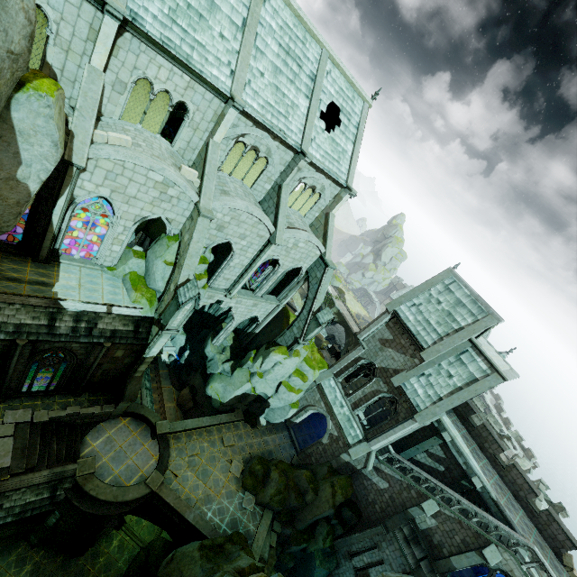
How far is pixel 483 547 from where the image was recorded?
18625mm

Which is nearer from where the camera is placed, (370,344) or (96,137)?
(96,137)

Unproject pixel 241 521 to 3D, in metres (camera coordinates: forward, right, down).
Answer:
(21.17, -3.47, 17.10)

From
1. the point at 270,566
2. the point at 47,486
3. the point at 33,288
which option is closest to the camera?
the point at 33,288

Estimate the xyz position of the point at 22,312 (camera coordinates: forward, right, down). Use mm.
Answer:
(13539, -12502, 1121)

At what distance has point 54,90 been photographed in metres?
8.05

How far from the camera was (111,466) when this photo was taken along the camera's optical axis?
1859 centimetres

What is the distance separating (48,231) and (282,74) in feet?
53.0

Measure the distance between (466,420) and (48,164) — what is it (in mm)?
32697

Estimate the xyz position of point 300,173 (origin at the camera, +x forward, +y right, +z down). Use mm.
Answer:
(21719, 916, -8654)

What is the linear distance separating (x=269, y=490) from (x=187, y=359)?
16.9 metres

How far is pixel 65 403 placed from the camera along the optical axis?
1797 centimetres

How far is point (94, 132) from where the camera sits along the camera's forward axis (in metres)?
12.9

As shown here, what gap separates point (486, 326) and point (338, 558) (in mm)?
22627

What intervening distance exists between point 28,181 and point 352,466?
28365mm

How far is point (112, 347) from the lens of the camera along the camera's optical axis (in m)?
16.9

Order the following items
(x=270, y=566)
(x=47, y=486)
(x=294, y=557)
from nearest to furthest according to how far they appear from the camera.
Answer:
(x=47, y=486), (x=270, y=566), (x=294, y=557)

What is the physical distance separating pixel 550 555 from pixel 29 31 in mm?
37014

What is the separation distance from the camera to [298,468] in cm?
2509

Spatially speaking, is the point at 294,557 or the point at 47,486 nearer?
the point at 47,486

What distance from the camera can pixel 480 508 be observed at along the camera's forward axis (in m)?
21.2

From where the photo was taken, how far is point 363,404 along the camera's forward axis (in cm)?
2534

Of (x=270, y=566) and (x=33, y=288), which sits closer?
(x=33, y=288)
